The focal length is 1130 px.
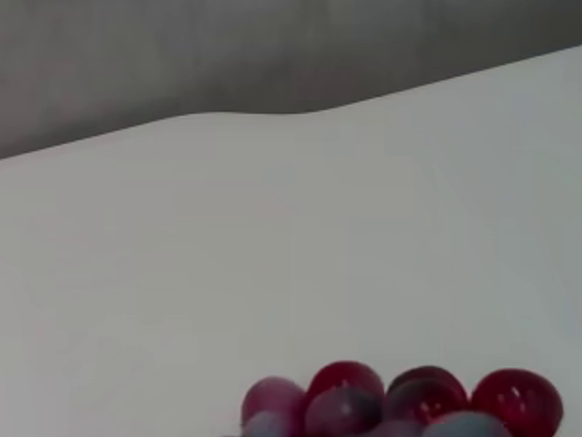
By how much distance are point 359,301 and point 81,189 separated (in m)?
0.126

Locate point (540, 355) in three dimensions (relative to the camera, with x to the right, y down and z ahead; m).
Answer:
(0.069, 0.039, 0.325)

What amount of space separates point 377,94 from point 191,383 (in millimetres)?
194

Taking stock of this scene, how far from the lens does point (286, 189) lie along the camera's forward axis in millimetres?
408

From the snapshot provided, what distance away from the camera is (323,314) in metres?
0.350

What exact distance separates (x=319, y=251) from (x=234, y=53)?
115 millimetres

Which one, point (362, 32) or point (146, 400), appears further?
point (362, 32)

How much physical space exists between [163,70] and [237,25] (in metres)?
0.034

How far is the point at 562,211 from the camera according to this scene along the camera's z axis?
37.9 cm

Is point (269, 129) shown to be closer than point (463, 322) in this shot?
No

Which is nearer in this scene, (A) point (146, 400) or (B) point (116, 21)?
(A) point (146, 400)

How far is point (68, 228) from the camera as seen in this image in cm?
40.3

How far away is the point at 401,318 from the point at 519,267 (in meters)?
0.041

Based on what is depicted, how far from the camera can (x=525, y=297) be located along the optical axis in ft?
1.136

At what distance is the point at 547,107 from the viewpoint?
0.430 metres

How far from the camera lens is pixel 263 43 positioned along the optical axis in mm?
458

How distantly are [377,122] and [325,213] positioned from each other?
5.8cm

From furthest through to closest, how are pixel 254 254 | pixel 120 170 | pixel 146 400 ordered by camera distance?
pixel 120 170 > pixel 254 254 > pixel 146 400

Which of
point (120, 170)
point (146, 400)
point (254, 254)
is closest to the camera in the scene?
point (146, 400)

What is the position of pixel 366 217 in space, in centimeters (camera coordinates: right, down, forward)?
(2.5, 0.0, 38.9)

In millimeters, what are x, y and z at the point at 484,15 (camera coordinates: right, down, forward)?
(76, -80, 479)

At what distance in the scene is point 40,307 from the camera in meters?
0.370

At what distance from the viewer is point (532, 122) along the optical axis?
42.3 centimetres
